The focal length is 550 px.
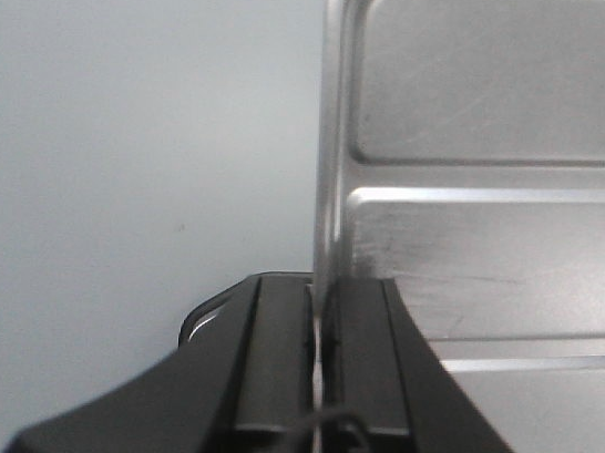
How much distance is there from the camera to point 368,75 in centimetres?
12.1

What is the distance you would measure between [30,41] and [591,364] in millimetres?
994

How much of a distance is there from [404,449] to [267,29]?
0.930m

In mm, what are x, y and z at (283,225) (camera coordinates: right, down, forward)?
(-35, -2, 994)

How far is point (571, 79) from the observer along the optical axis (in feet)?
0.416

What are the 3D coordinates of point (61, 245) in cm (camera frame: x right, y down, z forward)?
(-41.4, 3.2, 95.7)

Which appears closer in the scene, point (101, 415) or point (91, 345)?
point (101, 415)

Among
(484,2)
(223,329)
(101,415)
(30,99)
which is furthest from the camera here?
(30,99)

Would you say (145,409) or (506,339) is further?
(506,339)

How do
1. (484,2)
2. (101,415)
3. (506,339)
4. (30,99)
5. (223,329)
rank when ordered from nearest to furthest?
(101,415) < (223,329) < (484,2) < (506,339) < (30,99)

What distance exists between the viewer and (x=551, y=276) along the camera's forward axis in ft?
0.475

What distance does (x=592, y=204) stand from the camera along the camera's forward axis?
140 millimetres

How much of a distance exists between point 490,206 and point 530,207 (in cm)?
1.0

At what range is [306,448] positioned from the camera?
8.3cm

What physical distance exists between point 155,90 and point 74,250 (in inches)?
12.28

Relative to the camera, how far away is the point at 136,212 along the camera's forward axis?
37.83 inches

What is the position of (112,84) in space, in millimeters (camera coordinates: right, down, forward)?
(-321, -240, 923)

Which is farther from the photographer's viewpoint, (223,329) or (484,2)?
(484,2)

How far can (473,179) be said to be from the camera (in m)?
0.135

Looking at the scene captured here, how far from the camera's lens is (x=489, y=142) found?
0.431ft

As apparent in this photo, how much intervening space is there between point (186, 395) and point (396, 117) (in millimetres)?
80

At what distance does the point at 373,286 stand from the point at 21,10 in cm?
100.4

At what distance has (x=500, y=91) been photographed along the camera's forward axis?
0.414 feet
